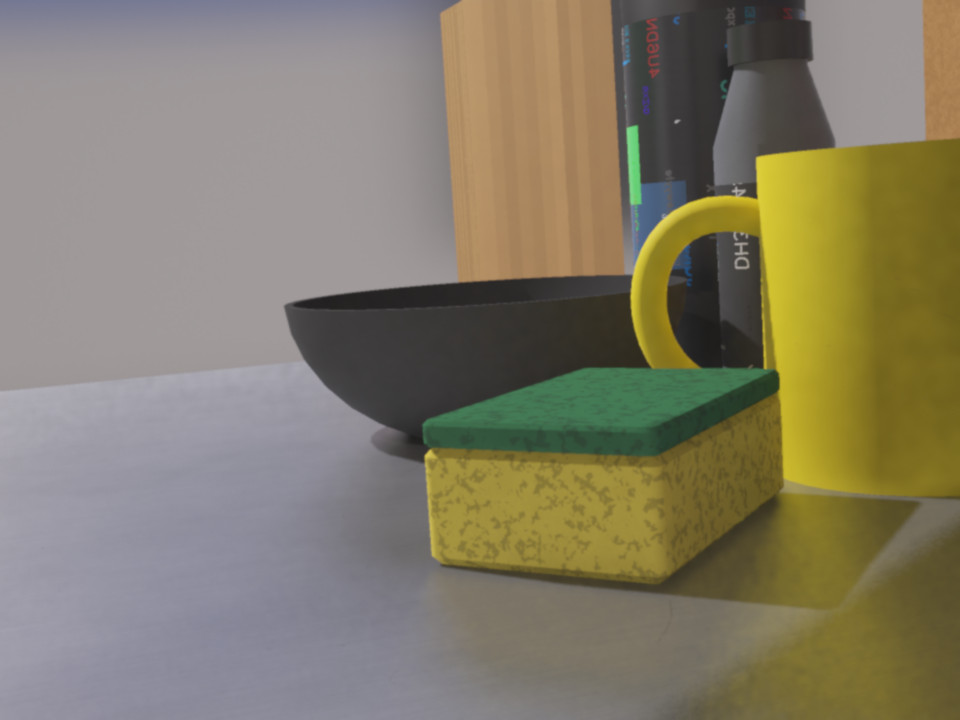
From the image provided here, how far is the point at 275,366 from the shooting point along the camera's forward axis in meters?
0.70

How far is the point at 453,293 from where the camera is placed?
0.52 meters

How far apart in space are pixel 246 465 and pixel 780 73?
228 mm

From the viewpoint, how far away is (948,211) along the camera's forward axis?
30.3 centimetres

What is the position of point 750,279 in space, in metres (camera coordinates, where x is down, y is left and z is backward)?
(-0.028, -0.096, -0.446)

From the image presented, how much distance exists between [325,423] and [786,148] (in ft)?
0.66

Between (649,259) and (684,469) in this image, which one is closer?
(684,469)

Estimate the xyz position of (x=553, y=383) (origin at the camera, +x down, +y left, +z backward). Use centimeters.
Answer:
(0.6, -1.9, -32.3)

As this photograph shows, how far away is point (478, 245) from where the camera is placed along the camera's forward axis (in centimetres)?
276.6

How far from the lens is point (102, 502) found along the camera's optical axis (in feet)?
1.22

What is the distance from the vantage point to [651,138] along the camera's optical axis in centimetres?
51.3

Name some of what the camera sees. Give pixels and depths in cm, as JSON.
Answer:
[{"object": "sponge", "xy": [604, 471], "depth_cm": 25.6}]

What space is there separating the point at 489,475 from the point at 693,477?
0.142ft

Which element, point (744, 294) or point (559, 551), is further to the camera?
point (744, 294)

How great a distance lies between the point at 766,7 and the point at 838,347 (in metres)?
0.22

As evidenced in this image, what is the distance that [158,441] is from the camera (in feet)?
1.55

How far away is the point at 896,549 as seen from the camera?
269 millimetres

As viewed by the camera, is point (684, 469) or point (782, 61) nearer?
point (684, 469)
